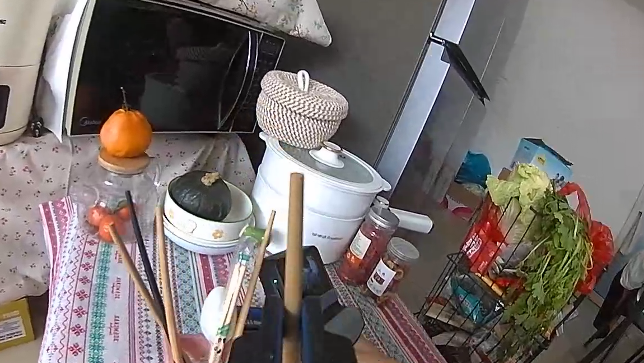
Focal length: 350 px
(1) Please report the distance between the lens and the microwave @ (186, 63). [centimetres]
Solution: 56.8
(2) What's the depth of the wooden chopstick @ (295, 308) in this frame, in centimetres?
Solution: 12.2
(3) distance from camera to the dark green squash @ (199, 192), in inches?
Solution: 20.3
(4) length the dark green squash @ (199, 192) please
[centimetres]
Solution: 10.4
